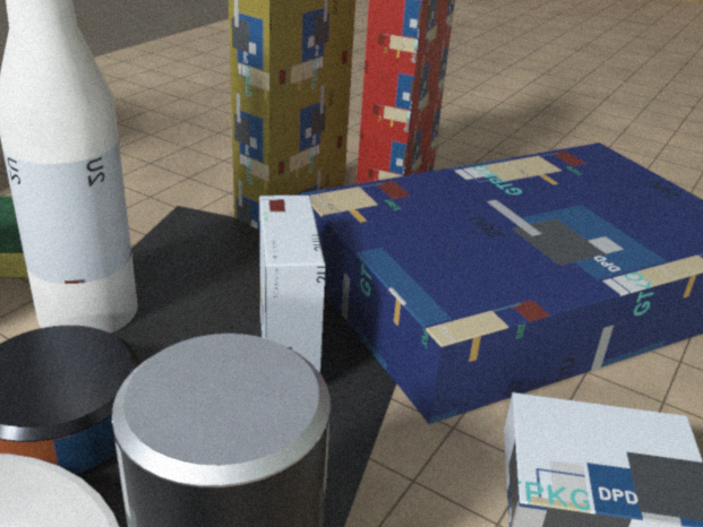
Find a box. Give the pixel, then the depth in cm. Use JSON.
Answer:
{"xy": [515, 271], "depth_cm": 43.9}

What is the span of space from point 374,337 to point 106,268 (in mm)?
160

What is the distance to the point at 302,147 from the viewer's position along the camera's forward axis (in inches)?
22.01

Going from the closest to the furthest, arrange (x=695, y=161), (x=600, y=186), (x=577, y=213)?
(x=577, y=213) < (x=600, y=186) < (x=695, y=161)

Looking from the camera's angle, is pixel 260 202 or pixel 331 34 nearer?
pixel 260 202

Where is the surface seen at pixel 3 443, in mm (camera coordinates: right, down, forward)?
(-157, 82, 341)

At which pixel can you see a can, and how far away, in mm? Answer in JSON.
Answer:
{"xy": [58, 395], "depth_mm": 359}

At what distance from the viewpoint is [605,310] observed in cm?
42.6

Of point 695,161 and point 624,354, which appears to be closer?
point 624,354

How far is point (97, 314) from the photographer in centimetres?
44.5

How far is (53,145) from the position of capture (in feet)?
1.259

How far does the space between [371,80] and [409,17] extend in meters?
0.055

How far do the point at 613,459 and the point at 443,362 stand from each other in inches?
3.62

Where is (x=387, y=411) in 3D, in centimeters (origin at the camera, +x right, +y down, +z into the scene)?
(2.0, 8.1, 41.4)

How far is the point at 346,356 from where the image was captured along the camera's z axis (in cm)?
45.1

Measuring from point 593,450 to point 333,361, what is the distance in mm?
157

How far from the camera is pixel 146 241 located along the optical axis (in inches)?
21.61

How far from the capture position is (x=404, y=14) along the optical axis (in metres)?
0.519

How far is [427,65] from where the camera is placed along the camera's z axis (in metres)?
0.564
